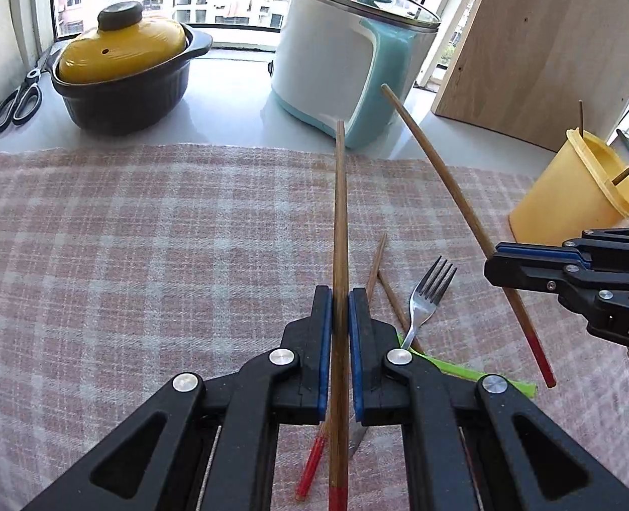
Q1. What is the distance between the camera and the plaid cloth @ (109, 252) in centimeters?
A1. 20.1 centimeters

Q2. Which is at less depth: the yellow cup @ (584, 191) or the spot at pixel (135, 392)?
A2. the spot at pixel (135, 392)

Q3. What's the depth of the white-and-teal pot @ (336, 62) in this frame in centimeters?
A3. 24.3 centimeters

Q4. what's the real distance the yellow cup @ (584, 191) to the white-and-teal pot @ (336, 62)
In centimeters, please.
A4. 26.6 centimeters

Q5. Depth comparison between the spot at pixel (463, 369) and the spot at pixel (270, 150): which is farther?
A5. the spot at pixel (270, 150)

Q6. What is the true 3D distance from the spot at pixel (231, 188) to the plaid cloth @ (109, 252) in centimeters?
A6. 11.7 centimeters

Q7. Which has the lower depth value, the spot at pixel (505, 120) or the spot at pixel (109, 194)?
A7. the spot at pixel (109, 194)

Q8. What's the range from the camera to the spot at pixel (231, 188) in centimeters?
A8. 25.5 centimeters

